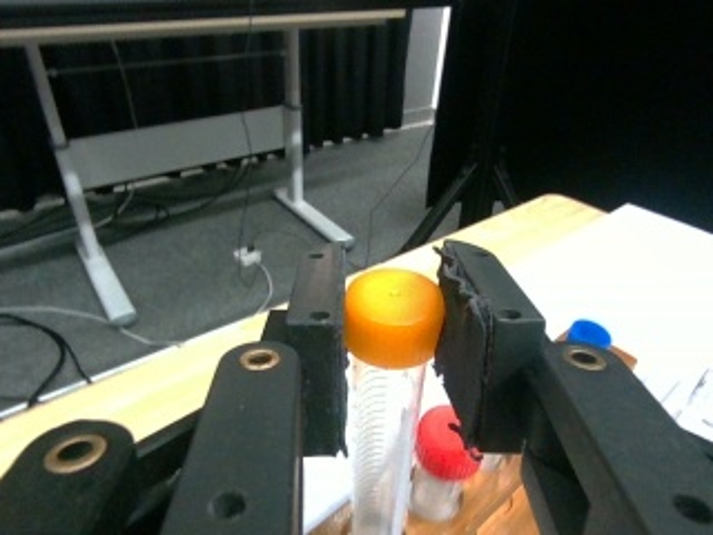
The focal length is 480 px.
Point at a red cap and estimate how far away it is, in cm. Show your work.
Location: (444, 455)
Opposite edges: (425, 415), (457, 479)
Apparent span = √((457 − 425)² + (479 − 415)²) = 72 px
Real span ≈ 2.0 cm
Depth = focal length × real span / apparent span = 480 × 2.0 / 72 = 13.3 cm
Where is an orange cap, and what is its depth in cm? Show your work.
Location: (395, 310)
Opposite edges: (395, 270), (395, 368)
Apparent span = 368 − 270 = 98 px
Real span ≈ 2.0 cm
Depth = focal length × real span / apparent span = 480 × 2.0 / 98 = 9.8 cm
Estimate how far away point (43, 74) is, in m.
1.203
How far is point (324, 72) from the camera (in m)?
2.164
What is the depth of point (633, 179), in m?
1.143
